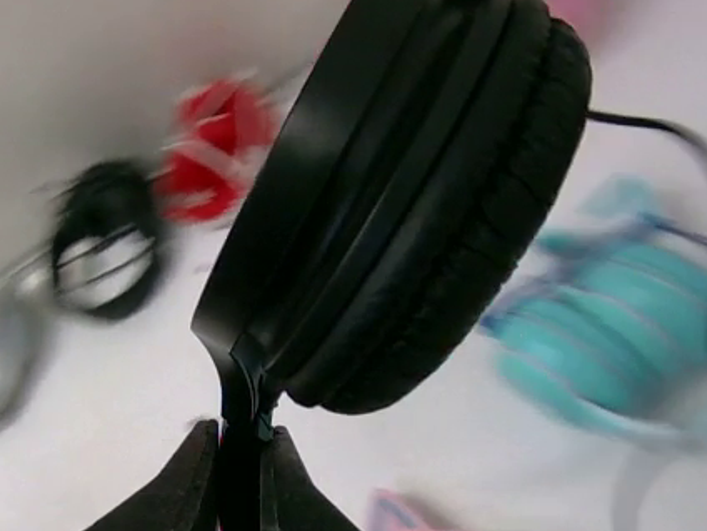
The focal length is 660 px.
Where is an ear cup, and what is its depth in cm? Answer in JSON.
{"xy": [404, 334], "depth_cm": 10.6}
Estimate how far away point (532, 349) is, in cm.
38.7
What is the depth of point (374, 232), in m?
0.096
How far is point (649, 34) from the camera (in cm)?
48.9
